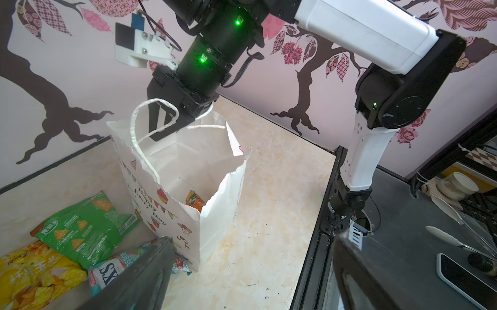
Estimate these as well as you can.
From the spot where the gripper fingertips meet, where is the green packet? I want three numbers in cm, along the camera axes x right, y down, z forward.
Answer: (-34.6, 11.2, 26.4)
